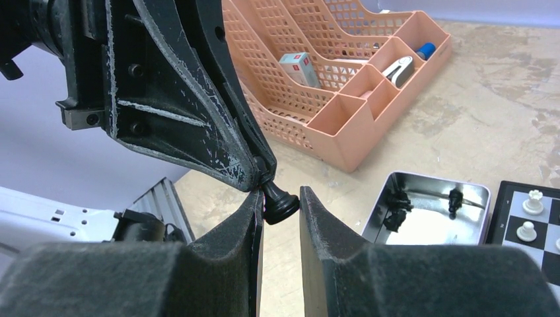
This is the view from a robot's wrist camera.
(1) What's the z-distance of the shallow rectangular silver metal tin located at (x=428, y=228) from the camera? Round it.
Solution: ~36 cm
(2) What's the z-distance of the board located at (x=510, y=216) from the camera? Round it.
Solution: ~31 cm
(3) How far to the side of the end effector does the board located at (x=510, y=216) lie? Round it.
Solution: right 25 cm
(4) Is the target, the shallow rectangular silver metal tin located at (x=428, y=228), left or right of where the fingers are?
Solution: right
